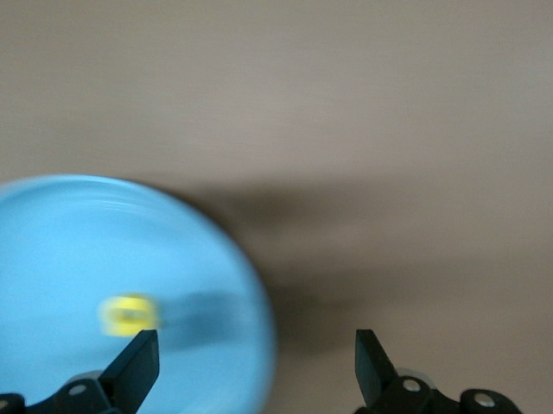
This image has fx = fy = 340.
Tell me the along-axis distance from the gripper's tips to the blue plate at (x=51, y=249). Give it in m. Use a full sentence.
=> The blue plate at (x=51, y=249) lies ahead of the gripper tips, along the gripper axis, by 0.035 meters.
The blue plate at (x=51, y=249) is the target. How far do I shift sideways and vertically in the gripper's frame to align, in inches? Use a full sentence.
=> In the gripper's own frame, pointing the fingers straight at the blue plate at (x=51, y=249) calls for a shift of 4.9 inches to the left and 1.4 inches up.
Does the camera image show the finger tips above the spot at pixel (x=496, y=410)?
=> Yes.
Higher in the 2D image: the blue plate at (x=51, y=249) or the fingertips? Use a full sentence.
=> In the 2D image, the blue plate at (x=51, y=249) appears higher than the fingertips.
